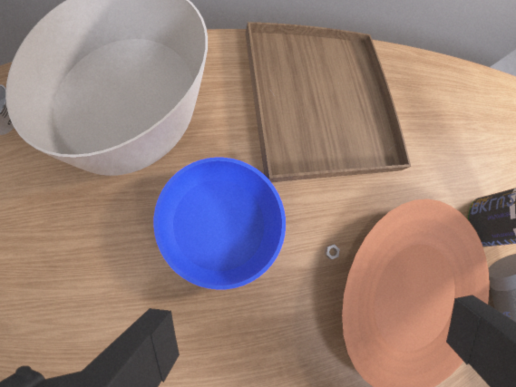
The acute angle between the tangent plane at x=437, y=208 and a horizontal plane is 25 deg.
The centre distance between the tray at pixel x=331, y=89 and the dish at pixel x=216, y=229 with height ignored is 13.8 cm.
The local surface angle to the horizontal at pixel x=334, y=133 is 0 deg.
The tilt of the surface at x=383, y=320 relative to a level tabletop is 0 deg.
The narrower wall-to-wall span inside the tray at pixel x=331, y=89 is 12.0 cm.
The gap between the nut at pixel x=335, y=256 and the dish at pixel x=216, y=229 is 4.0 cm.
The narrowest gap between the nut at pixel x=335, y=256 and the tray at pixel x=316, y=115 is 5.1 cm.
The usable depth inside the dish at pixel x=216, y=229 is 1.9 cm.
